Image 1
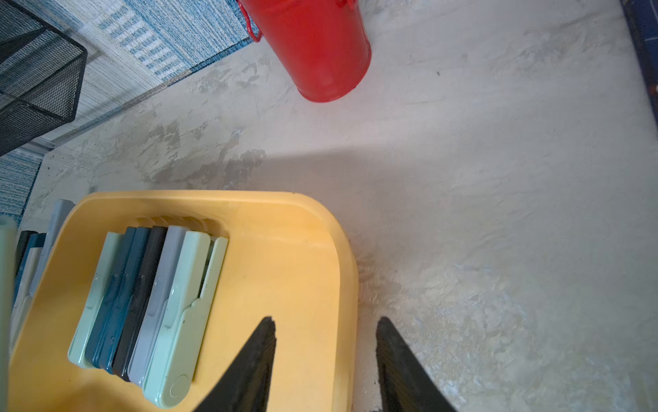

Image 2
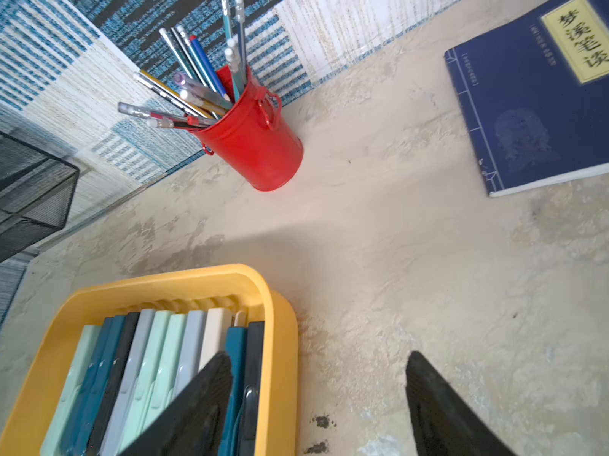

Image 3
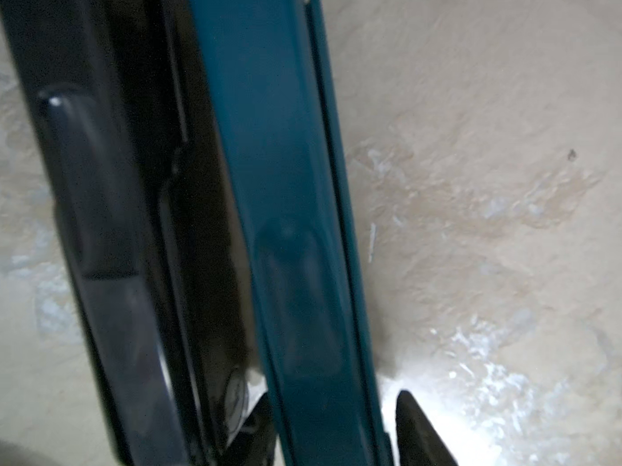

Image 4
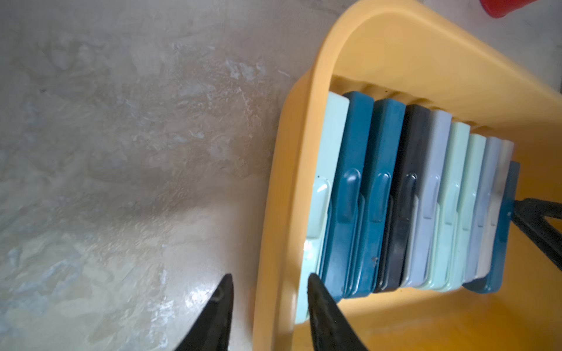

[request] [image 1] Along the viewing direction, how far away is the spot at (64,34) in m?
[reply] 0.347 m from the camera.
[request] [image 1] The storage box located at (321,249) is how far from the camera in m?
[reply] Roughly 0.211 m.
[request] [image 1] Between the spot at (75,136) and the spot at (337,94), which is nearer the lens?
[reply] The spot at (337,94) is nearer the lens.
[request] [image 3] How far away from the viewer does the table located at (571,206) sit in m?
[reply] Looks like 0.083 m.
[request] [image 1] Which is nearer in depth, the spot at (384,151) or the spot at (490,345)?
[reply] Pretty sure it's the spot at (490,345).
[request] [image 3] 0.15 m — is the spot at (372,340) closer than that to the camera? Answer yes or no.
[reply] Yes
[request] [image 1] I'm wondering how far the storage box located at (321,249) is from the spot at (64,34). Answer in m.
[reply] Approximately 0.497 m.
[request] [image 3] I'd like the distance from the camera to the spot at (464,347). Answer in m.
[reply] Maybe 0.096 m.
